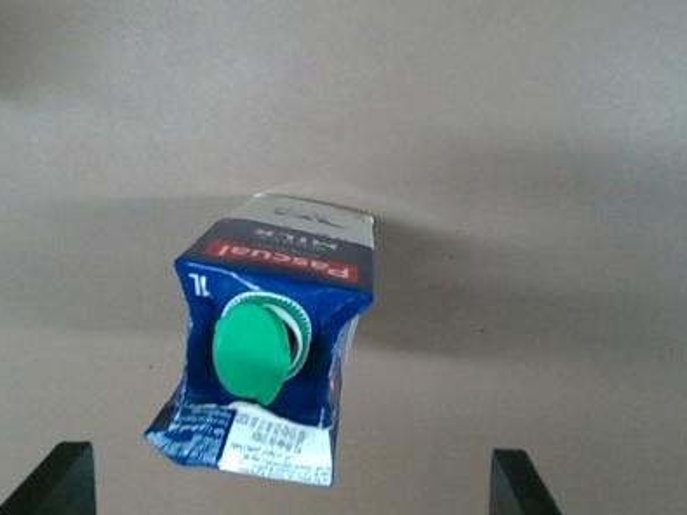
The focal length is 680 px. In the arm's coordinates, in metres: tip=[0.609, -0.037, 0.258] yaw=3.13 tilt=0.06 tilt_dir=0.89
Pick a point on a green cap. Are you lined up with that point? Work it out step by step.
Green cap: at (263, 334)
Going straight down, the gripper lands at: (313, 384)
Gap right in the image ≈ -0.016 m
Gap up in the image ≈ 0.020 m
Image right, in the arm's axes = (cos(yaw), sin(yaw)) = (cos(3.13), sin(3.13)) = (-1.000, 0.012)
Image up, in the arm's axes = (-sin(yaw), cos(yaw)) = (-0.012, -1.000)
Move = gap right × image right + gap up × image up = -0.016 × (-1.000, 0.012) + 0.020 × (-0.012, -1.000) = (0.016, -0.020) m
Goal = tip + move = (0.609, -0.037) + (0.016, -0.020) = (0.625, -0.057) m
Length of the move = √(0.016² + (-0.020)²) = 0.026 m
Lined up (within 0.02 m)? 0.026 ≥ 0.02, so no
